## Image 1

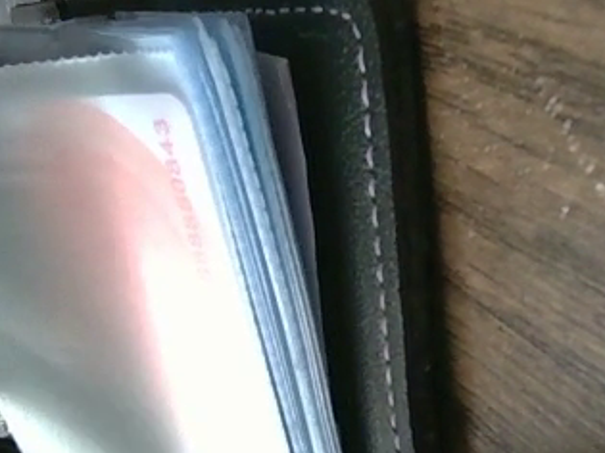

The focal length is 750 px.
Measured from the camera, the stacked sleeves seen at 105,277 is 4.0 inches away.
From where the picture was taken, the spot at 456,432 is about 3.2 inches away.
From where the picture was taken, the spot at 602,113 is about 2.1 inches away.
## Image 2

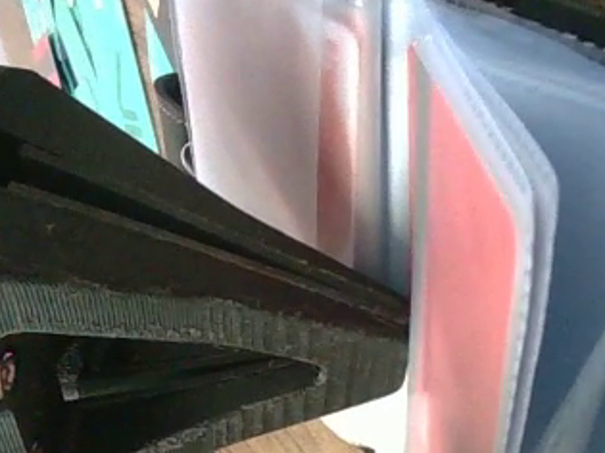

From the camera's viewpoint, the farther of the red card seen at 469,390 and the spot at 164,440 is the spot at 164,440.
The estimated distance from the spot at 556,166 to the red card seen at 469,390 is 1.1 inches.
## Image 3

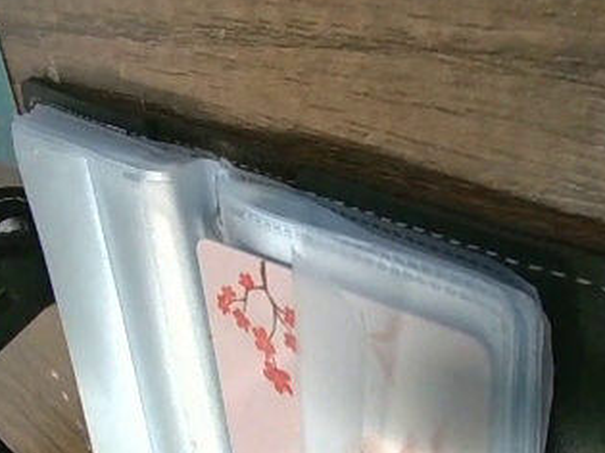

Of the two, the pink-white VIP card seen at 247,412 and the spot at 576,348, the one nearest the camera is the spot at 576,348.
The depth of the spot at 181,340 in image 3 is 5.5 inches.
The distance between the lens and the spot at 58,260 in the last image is 6.7 inches.
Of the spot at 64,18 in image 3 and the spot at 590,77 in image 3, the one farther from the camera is the spot at 64,18 in image 3.
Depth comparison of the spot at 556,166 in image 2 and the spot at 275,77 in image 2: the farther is the spot at 275,77 in image 2.
